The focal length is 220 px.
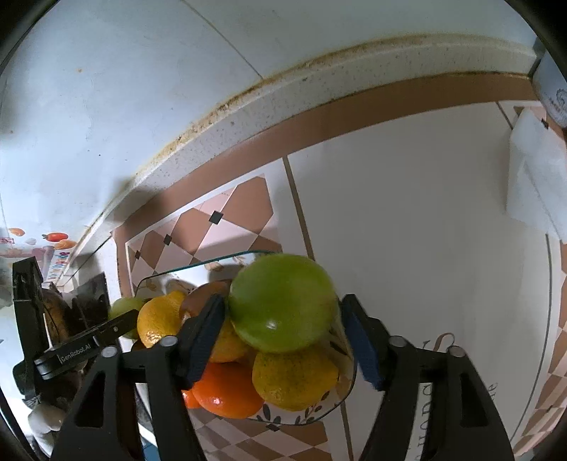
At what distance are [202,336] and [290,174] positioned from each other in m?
0.145

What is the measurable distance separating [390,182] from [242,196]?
0.425ft

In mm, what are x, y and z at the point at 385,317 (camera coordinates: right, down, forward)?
(78, 58, 146)

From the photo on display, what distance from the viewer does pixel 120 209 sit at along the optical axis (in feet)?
0.829

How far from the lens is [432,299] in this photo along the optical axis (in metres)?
0.131

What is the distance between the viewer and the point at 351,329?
0.294 ft

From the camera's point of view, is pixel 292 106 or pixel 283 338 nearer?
pixel 283 338

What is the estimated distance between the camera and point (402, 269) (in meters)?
0.143

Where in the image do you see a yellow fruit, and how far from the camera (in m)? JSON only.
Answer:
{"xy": [293, 379], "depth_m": 0.110}

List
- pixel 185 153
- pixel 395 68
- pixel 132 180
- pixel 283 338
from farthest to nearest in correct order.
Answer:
1. pixel 132 180
2. pixel 185 153
3. pixel 395 68
4. pixel 283 338

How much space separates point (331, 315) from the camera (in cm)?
10.0

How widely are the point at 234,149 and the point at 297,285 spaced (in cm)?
16.5

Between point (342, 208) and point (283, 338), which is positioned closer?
point (283, 338)

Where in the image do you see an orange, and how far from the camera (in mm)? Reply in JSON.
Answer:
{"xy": [226, 390], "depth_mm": 132}

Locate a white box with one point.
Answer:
(531,177)

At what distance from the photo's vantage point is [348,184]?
0.160 m

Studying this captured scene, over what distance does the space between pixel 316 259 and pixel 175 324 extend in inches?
5.27

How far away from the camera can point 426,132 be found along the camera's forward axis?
13.2 cm

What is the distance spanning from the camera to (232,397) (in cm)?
13.1

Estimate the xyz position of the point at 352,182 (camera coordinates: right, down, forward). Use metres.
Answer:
(0.055, -0.045, 0.159)
